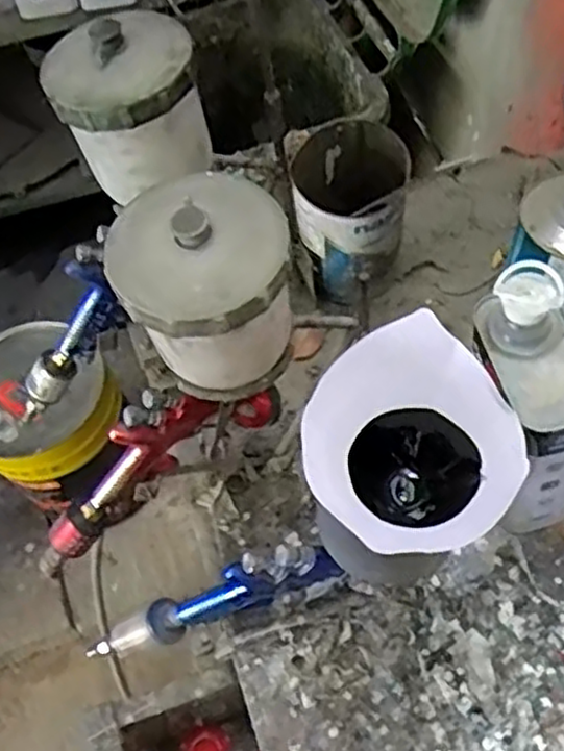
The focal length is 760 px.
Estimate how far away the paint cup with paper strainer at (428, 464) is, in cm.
43.4
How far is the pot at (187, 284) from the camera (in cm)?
46.3
